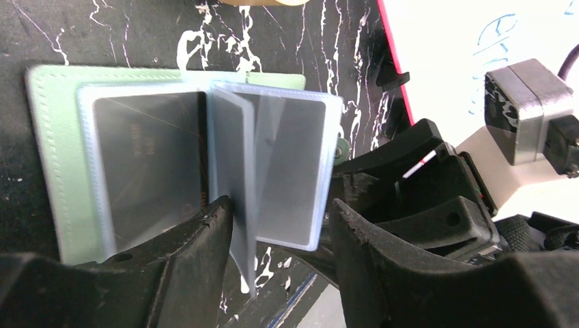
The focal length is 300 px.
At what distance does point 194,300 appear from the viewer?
0.087m

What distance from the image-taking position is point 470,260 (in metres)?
0.153

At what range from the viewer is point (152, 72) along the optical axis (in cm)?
13.3

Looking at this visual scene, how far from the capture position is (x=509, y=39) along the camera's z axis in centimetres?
31.0

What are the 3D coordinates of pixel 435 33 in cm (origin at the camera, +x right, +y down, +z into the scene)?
(14.8, -13.0, 28.6)

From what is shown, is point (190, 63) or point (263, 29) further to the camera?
point (263, 29)

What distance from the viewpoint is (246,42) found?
0.172 metres

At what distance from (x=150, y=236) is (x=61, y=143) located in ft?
0.215

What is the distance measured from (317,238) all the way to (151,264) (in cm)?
12.3

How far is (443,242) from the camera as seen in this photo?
0.143 metres

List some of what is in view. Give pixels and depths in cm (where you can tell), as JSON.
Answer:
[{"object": "clear blue-grey sleeves", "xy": [290, 164]}, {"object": "card holder", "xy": [51, 150], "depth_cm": 11.1}]

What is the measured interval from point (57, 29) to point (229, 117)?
0.233 ft

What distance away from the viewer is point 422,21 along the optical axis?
0.891 feet

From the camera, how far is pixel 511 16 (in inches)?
11.18

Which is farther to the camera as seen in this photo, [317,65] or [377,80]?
[377,80]

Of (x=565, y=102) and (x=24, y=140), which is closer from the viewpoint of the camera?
(x=24, y=140)

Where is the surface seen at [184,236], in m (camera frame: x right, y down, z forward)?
(-0.031, 0.022, 0.092)

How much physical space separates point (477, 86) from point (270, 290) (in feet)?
1.159
